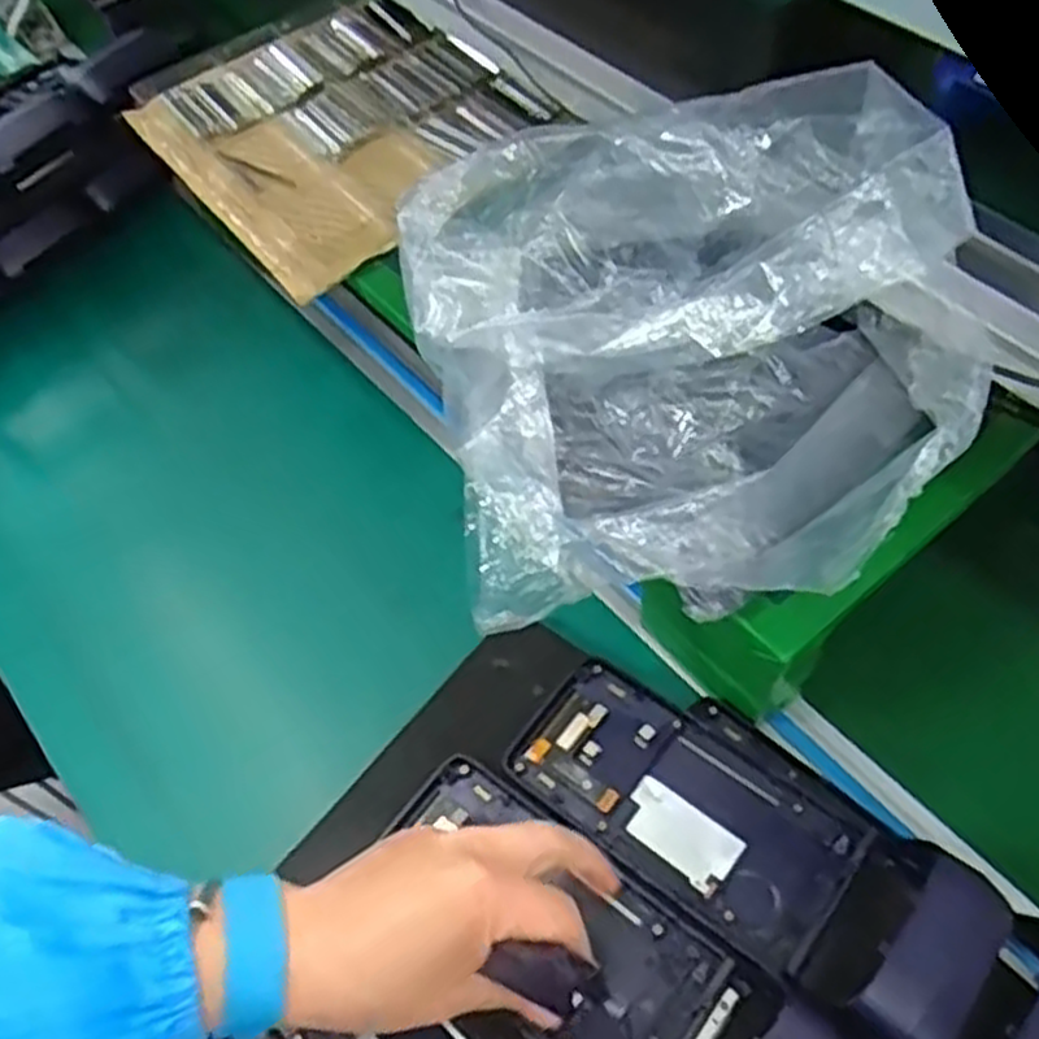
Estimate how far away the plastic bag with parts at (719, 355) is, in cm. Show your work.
Edge pixels: (414, 334), (975, 226)
True size ≈ 22.8 cm
Size in pixels = sqrt((975 - 414)^2 + (334 - 226)^2) = 571 px
Focal length ≈ 950 px
Distance from the camera = focal length * true size / size in pixels = 950 * 22.8 / 571 = 37.9 cm
